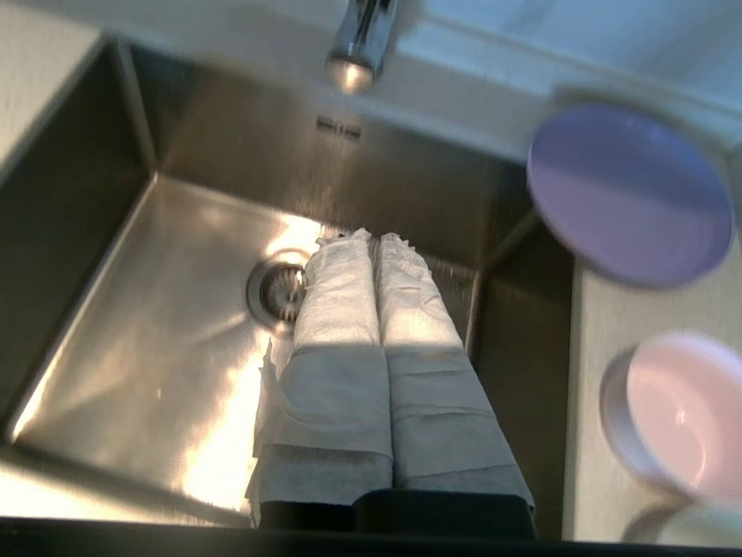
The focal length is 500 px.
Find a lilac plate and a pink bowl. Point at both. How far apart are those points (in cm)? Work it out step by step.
Lilac plate: at (629, 192), depth ≈ 47.2 cm
Pink bowl: at (694, 416), depth ≈ 38.6 cm
Offset in the image plane ≈ 19.0 cm
Depth offset = 47.2 − 38.6 = 8.6 cm
Straight-line distance = √(offset in the image plane² + depth offset²) = √(19.0² + 8.6²) = 20.9 cm
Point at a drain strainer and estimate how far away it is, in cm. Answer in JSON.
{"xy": [275, 285], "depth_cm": 65.9}
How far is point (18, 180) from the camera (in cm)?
44.1
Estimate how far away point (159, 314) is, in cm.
62.0
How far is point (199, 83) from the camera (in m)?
0.539
